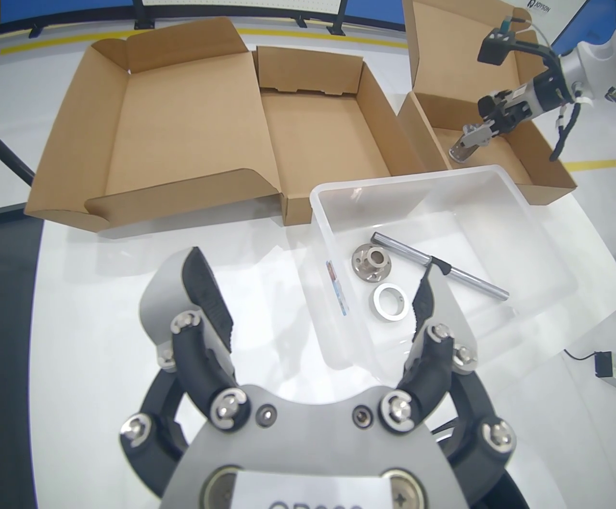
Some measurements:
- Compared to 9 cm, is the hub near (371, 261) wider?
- No
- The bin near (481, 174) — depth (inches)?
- 12.5 in
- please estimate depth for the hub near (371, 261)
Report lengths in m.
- 0.304 m
